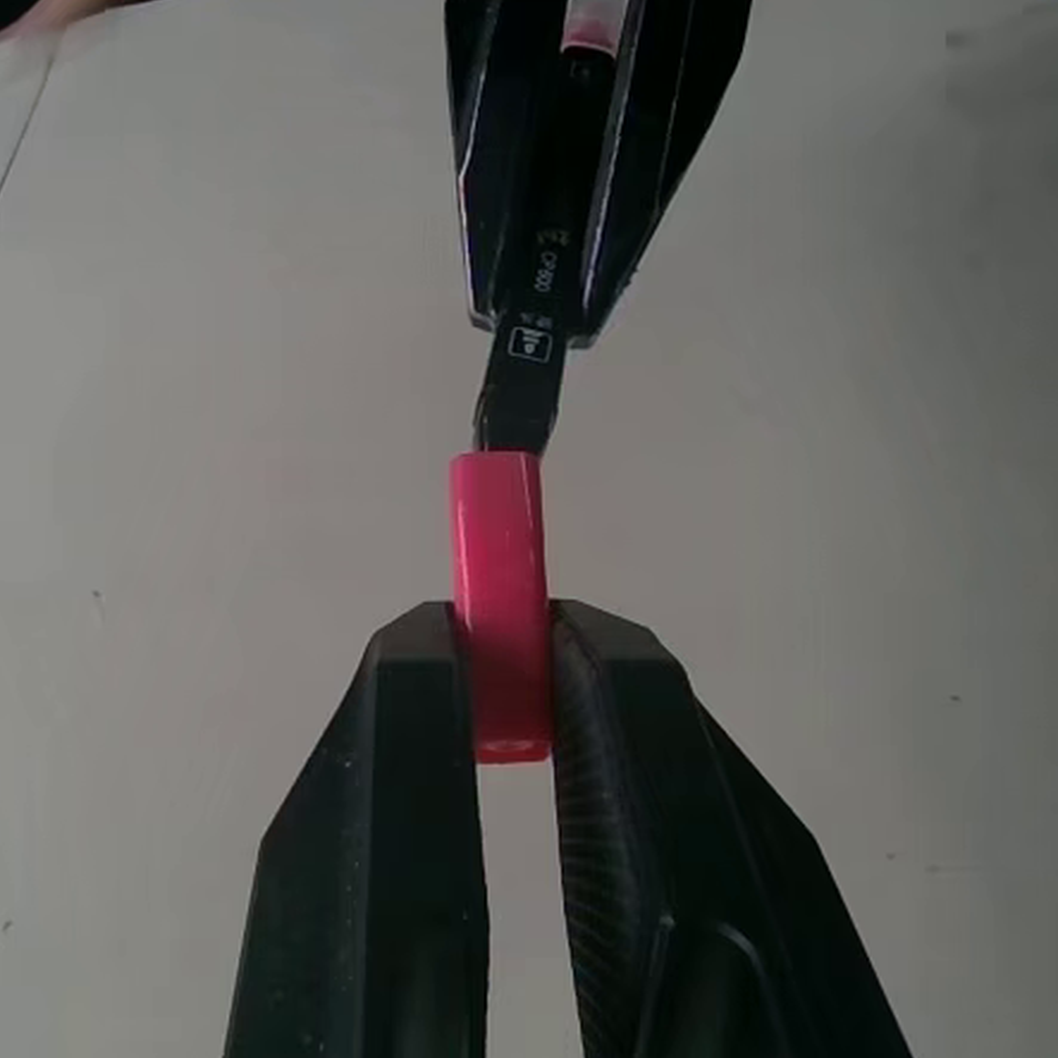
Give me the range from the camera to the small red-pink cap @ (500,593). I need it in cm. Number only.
9.5
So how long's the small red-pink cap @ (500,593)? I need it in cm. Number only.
3.2
